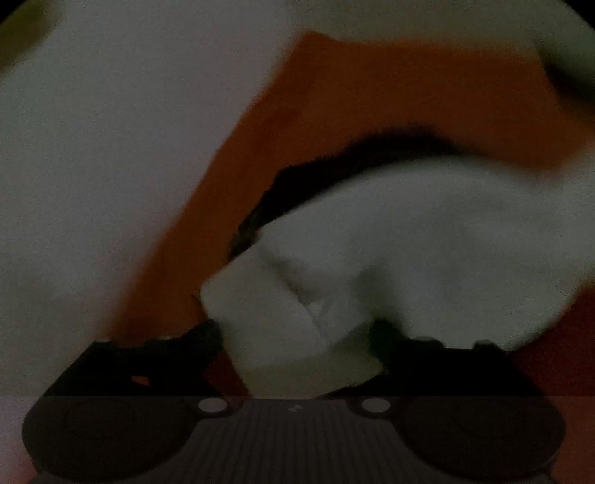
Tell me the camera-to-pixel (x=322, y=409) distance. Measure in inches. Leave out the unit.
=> 2.4
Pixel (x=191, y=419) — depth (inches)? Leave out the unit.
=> 2.1
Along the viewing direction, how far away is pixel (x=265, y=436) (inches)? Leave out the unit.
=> 2.0
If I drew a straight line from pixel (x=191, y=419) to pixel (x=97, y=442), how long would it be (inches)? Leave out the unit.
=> 1.0
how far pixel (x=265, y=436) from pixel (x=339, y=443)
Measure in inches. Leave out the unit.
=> 0.6
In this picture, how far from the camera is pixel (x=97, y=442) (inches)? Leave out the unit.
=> 1.5
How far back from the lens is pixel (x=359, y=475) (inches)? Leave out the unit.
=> 1.5
